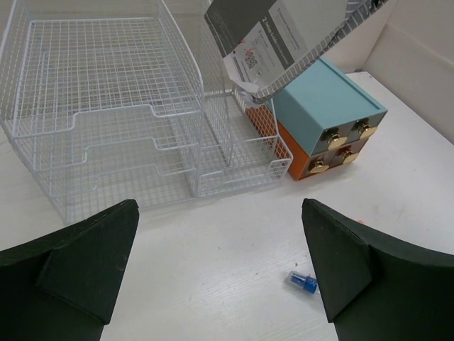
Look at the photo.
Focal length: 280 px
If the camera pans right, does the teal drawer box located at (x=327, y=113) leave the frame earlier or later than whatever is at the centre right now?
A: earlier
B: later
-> B: later
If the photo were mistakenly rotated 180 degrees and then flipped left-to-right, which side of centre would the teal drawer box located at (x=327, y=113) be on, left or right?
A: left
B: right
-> B: right
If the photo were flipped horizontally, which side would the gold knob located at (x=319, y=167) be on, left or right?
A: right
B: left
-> B: left
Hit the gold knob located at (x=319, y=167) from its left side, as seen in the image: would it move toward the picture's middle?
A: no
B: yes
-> A: no
